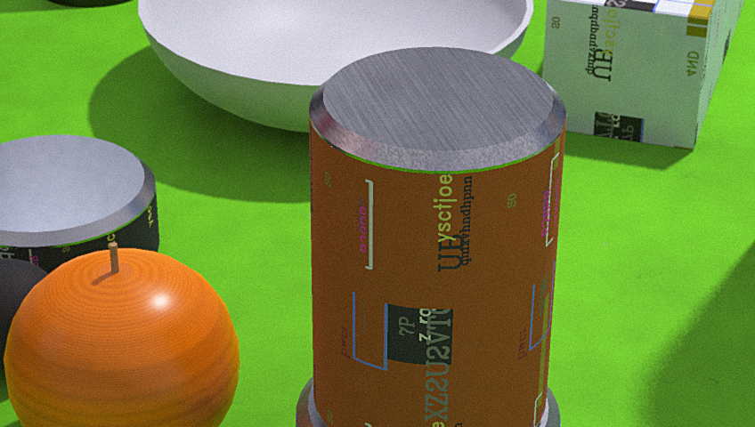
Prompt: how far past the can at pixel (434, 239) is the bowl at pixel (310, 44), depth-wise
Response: 0.378 metres

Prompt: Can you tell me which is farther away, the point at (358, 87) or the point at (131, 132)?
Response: The point at (131, 132)

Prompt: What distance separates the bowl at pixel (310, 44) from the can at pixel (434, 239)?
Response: 0.392 metres

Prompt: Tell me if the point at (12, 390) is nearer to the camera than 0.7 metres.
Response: Yes

